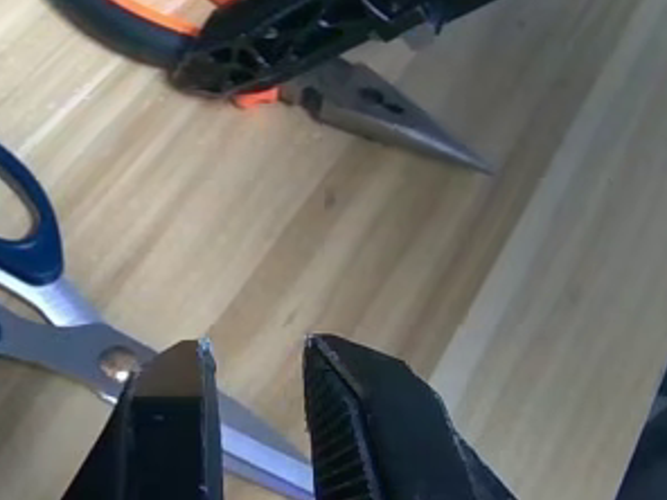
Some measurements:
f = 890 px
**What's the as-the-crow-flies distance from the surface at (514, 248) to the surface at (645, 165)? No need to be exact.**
roughly 6 centimetres

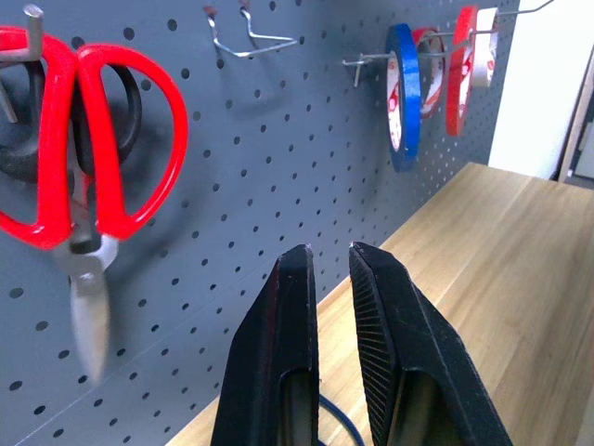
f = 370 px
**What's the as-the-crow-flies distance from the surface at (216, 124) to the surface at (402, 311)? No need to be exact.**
roughly 19 centimetres

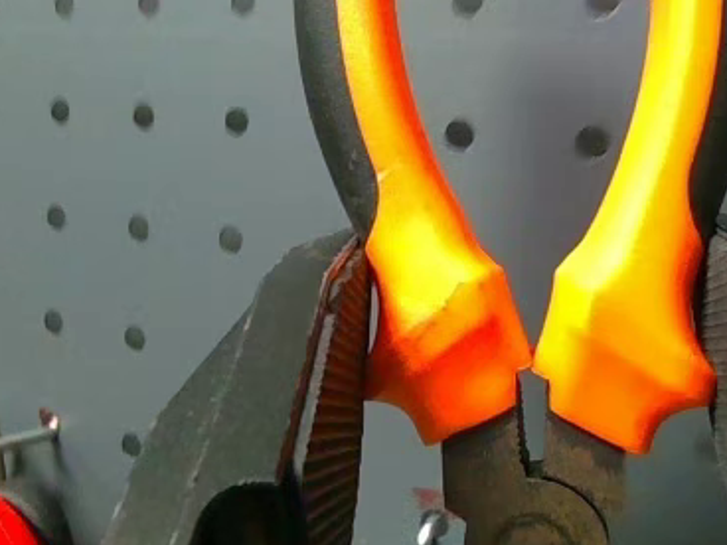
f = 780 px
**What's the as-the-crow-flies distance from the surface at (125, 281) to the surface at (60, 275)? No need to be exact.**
roughly 2 centimetres

